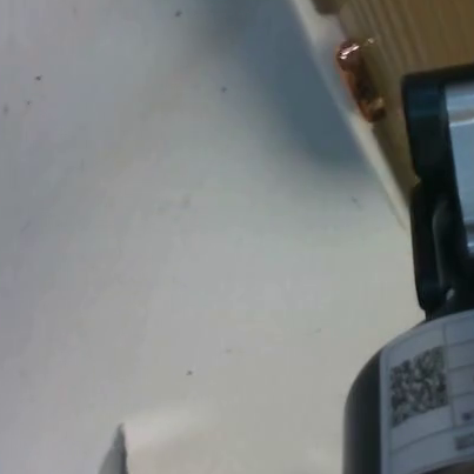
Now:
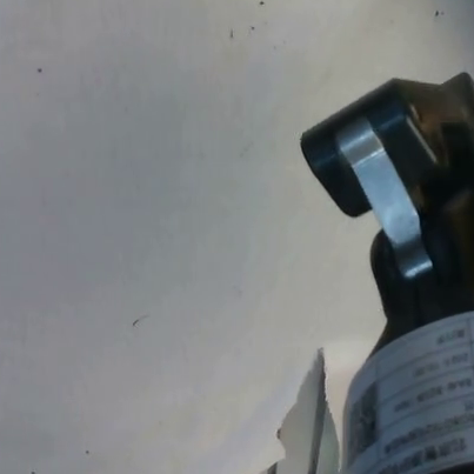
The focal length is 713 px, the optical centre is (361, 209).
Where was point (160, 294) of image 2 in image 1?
out of view
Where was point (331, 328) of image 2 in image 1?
[130, 403]
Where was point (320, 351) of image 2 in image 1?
[120, 427]
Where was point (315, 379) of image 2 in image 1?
[116, 458]
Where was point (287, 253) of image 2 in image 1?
[78, 329]
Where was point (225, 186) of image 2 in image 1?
[4, 264]
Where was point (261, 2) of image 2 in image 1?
[37, 77]
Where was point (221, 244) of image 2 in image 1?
[2, 325]
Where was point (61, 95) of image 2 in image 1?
out of view
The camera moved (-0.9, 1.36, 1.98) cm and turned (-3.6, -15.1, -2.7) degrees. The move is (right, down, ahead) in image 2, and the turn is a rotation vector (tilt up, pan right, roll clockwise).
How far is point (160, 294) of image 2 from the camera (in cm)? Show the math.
Same point in image 1: out of view, so can't triangulate
Estimated depth ≈ 56.3 cm
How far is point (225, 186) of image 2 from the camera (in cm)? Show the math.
Same point in image 1: (4, 264)
Lens distortion: small
Corrected for the turn = (4, 264) rotated by (3.6, 15.1, 2.7) degrees = (216, 205)
Disparity in y = 205 − 186 = 19 px
Pixels from centre = 205 − 209 = -4 px
Depth = (focal length × move down − pixels from centre × move ahead) / disparity = (713 × 1.36 − (-4) × 1.98) / 19 = (969.68 − (-7.92)) / 19 = 977.6 / 19 = 51.5 cm
